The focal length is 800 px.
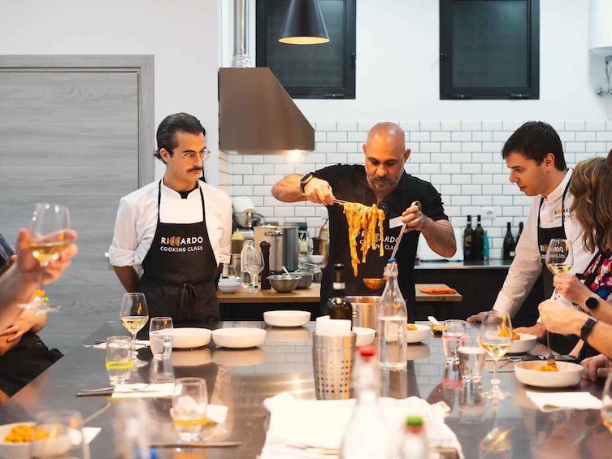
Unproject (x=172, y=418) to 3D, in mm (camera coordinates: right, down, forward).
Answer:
(-340, 484, 2055)

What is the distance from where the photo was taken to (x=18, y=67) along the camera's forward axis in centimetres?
565

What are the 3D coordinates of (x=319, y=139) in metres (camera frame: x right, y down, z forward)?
(0.12, -0.83, 7.41)

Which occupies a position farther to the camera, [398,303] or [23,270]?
[398,303]

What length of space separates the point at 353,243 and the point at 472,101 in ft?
12.7

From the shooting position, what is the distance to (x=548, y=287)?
415 cm

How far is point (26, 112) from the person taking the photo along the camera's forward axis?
5.70 m

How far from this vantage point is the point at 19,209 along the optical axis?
5.69 meters

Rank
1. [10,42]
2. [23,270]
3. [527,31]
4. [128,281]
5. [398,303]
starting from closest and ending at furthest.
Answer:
1. [23,270]
2. [398,303]
3. [128,281]
4. [10,42]
5. [527,31]

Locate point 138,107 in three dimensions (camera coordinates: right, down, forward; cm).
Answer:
(-118, -86, 569)

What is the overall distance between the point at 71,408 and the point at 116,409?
0.44 feet

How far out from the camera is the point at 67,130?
570 cm

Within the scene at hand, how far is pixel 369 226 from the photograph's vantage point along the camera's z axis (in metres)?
3.96

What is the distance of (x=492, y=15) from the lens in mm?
7411

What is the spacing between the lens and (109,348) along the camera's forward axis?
2484 millimetres

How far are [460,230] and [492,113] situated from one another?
3.68 feet

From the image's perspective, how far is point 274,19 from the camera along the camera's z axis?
7471mm

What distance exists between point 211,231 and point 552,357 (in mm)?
2130

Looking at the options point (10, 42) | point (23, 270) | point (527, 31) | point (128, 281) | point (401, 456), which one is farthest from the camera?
point (527, 31)

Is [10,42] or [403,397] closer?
[403,397]

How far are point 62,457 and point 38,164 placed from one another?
4581 mm

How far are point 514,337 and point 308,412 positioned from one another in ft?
4.21

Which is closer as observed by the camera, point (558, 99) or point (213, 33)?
point (213, 33)
